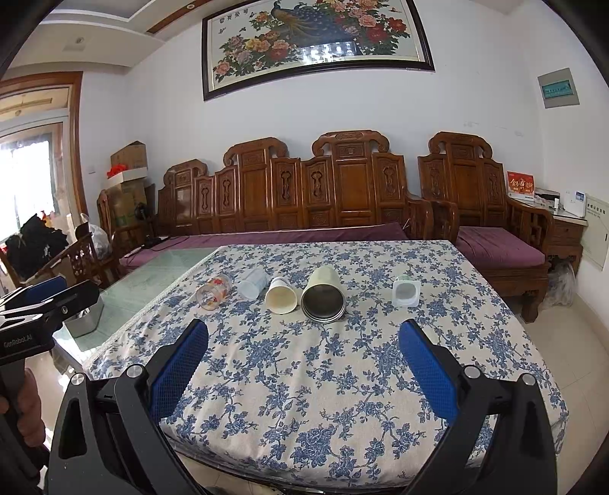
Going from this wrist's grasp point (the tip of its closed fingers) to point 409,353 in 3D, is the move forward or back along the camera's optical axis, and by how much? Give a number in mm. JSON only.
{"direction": "back", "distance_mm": 30}

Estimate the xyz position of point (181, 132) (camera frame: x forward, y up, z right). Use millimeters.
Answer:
(1686, 1113, -1090)

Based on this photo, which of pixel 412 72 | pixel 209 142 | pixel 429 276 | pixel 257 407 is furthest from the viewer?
pixel 209 142

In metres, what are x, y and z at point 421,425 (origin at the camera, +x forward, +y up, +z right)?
(0.226, -0.228, 0.160)

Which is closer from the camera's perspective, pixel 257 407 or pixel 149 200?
pixel 257 407

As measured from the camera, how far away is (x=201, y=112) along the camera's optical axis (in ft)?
5.193

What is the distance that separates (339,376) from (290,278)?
1.254 ft

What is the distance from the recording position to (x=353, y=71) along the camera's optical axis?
1.243m

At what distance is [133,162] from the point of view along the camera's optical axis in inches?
66.52

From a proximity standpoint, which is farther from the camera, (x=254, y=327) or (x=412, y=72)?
(x=412, y=72)

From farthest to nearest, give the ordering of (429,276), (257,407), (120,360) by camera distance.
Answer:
1. (429,276)
2. (120,360)
3. (257,407)

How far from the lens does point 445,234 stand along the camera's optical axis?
92.8 centimetres

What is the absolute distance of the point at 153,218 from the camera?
1.845 metres

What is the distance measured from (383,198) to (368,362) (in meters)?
1.281

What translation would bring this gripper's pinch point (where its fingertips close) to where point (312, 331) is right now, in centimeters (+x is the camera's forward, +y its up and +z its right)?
(32.7, -11.4, 1.7)

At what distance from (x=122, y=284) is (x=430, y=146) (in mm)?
1915

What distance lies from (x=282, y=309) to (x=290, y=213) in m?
1.159

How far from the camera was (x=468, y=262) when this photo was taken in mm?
628

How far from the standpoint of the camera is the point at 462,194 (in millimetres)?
1275

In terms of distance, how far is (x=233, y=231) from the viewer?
174.0 cm

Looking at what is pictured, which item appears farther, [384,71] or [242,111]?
[242,111]

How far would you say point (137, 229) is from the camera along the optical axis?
5.487ft

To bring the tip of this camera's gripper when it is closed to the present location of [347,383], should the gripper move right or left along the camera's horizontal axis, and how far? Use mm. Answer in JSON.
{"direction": "right", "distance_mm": 69}

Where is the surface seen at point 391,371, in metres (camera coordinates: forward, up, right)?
(0.331, -0.187, 0.144)

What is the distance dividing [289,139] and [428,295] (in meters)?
1.446

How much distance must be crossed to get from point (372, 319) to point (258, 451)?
340mm

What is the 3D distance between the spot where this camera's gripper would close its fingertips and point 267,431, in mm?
246
